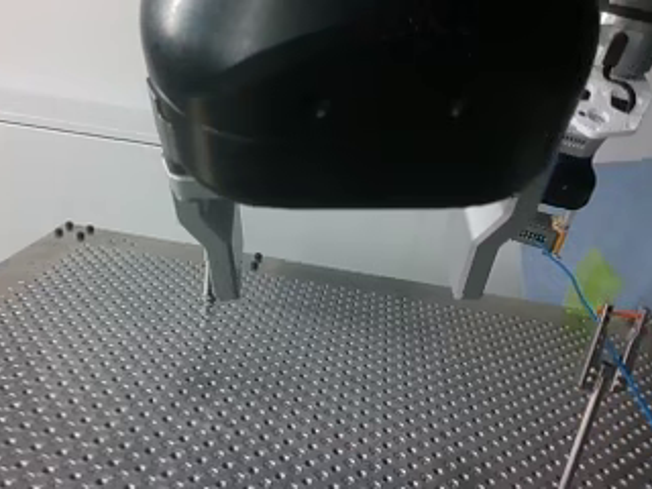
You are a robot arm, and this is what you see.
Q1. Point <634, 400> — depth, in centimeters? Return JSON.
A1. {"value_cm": 63.6}

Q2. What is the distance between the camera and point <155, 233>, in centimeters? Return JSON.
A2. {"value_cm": 135.1}

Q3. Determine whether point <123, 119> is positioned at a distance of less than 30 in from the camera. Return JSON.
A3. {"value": false}

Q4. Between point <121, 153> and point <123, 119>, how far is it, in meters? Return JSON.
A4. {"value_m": 0.143}

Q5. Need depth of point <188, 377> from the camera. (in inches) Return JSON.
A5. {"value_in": 21.8}

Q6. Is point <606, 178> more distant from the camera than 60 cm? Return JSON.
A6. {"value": true}

